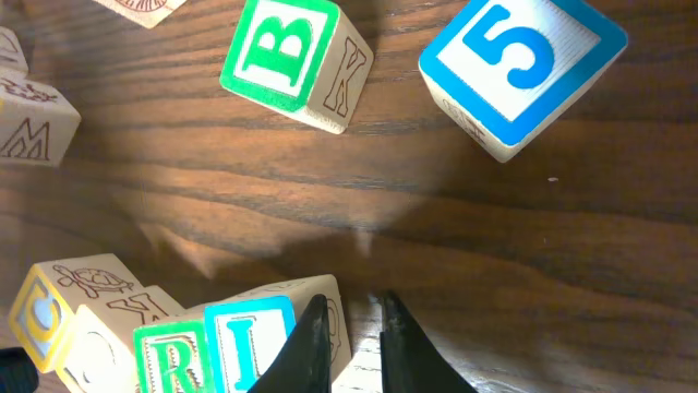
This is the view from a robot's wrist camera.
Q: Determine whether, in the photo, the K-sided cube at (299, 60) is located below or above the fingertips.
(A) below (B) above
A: B
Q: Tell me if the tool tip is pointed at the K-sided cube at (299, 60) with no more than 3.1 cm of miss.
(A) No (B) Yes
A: A
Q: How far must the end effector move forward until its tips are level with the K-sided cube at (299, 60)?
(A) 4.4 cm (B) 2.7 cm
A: B
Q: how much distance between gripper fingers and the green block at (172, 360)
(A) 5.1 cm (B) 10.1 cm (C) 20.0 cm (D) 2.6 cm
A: A
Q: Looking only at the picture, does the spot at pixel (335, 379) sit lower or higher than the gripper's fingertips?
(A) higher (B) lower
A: B
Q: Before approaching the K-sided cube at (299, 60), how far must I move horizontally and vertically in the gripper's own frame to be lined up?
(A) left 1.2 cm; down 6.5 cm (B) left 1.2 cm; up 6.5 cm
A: B
